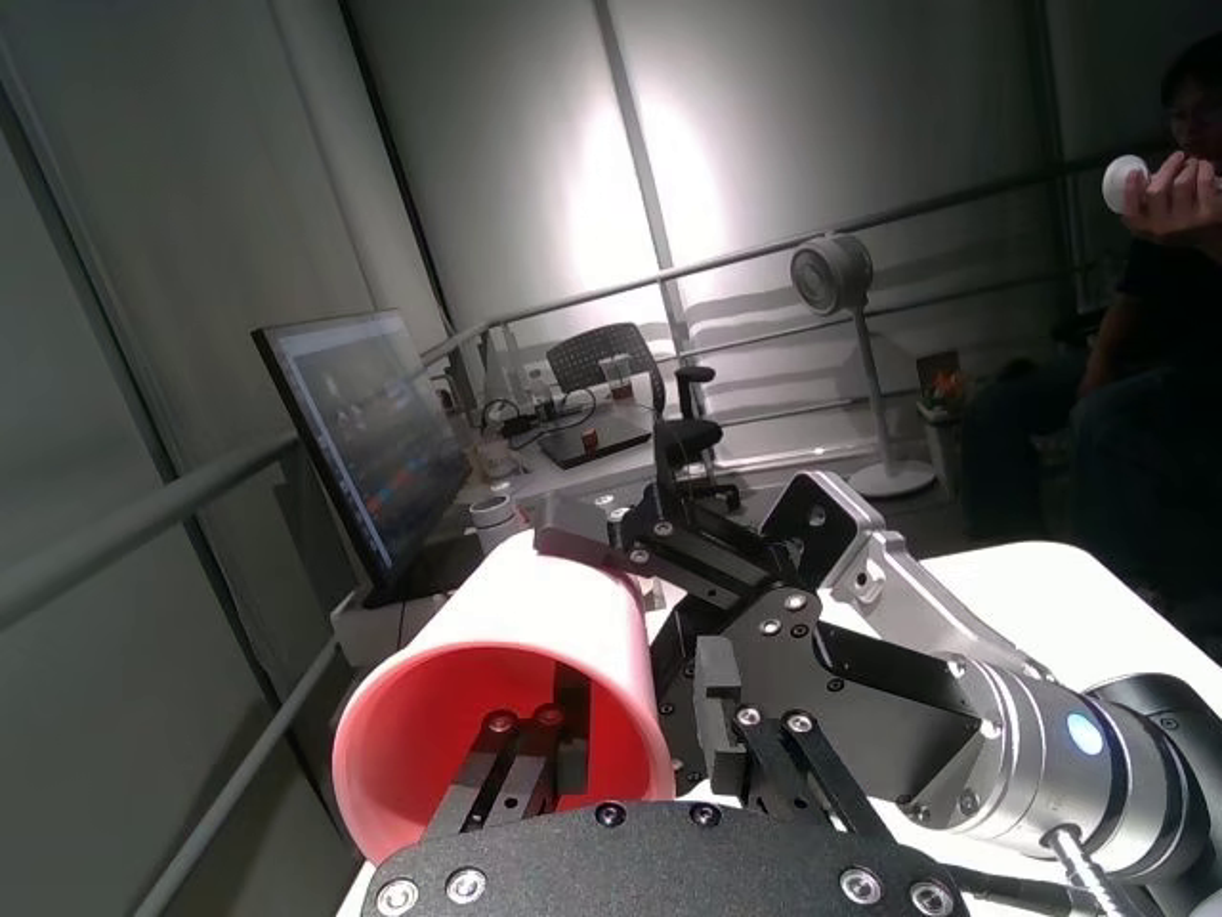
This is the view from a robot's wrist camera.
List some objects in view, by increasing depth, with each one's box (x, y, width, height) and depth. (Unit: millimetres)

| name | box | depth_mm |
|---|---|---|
| black computer monitor | [252, 311, 218, 281] | 1123 |
| black laptop | [540, 416, 111, 54] | 1815 |
| clear plastic bottle | [527, 369, 29, 53] | 2326 |
| white pedestal fan | [790, 235, 146, 264] | 2614 |
| black office chair | [655, 367, 86, 145] | 3058 |

